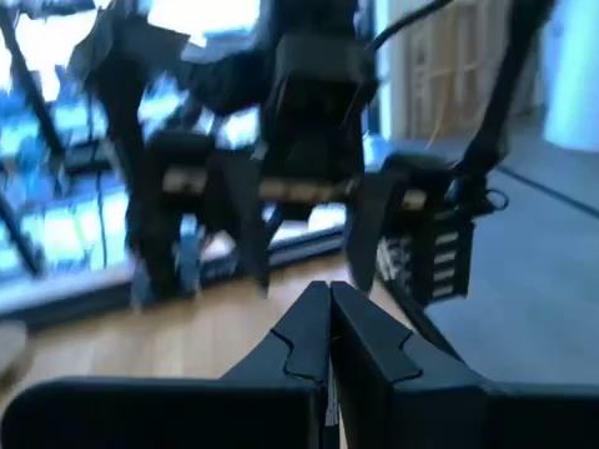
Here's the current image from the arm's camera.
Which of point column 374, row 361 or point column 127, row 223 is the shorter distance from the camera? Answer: point column 374, row 361
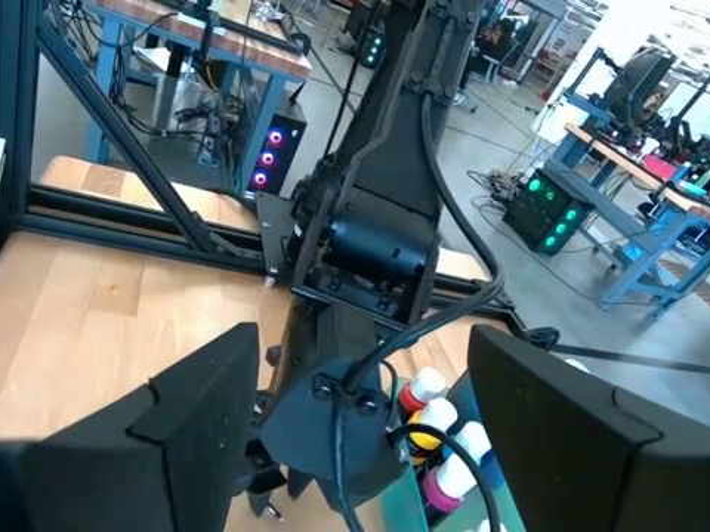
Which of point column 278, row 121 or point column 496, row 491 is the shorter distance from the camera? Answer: point column 496, row 491
